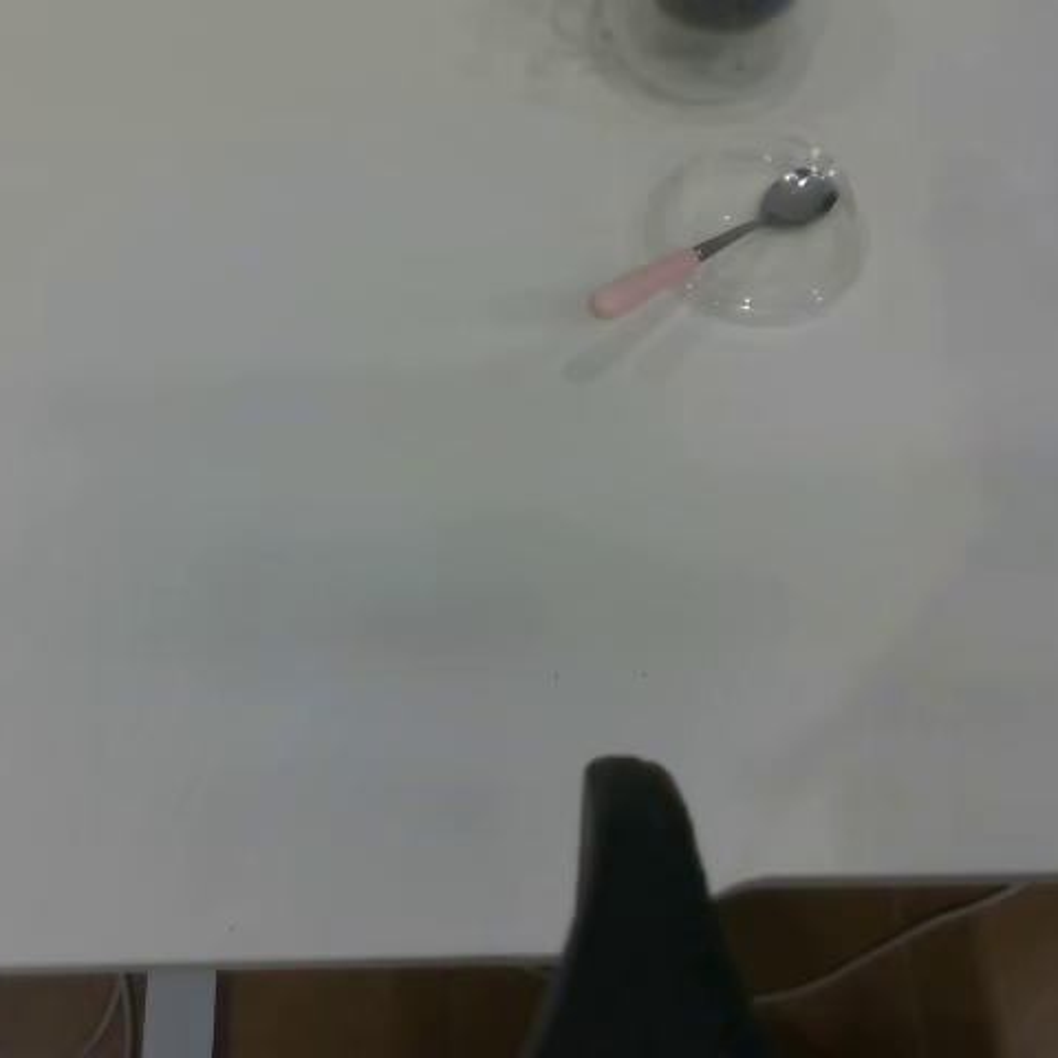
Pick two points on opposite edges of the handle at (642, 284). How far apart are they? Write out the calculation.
Actual size ≈ 5.2 cm
Edges: (594, 312), (695, 254)
Apparent size = sqrt((695 - 594)^2 + (312 - 254)^2) = 116 px
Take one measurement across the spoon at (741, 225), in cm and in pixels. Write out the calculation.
Actual size ≈ 12.2 cm
Edges: (589, 302), (832, 181)
Apparent size = sqrt((832 - 589)^2 + (302 - 181)^2) = 271 px
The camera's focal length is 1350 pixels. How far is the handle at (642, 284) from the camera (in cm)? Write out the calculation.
Depth = focal length * actual size / apparent size = 1350 * 5.2 / 116 = 60.5 cm
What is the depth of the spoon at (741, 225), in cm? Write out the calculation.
Depth = focal length * actual size / apparent size = 1350 * 12.2 / 271 = 60.8 cm
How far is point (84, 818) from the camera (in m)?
0.477
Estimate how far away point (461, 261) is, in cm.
57.6
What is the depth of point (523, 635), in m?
0.503
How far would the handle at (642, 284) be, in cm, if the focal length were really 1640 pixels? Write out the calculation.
Depth = focal length * actual size / apparent size = 1640 * 5.2 / 116 = 73.5 cm
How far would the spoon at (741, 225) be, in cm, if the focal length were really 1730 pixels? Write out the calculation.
Depth = focal length * actual size / apparent size = 1730 * 12.2 / 271 = 77.9 cm
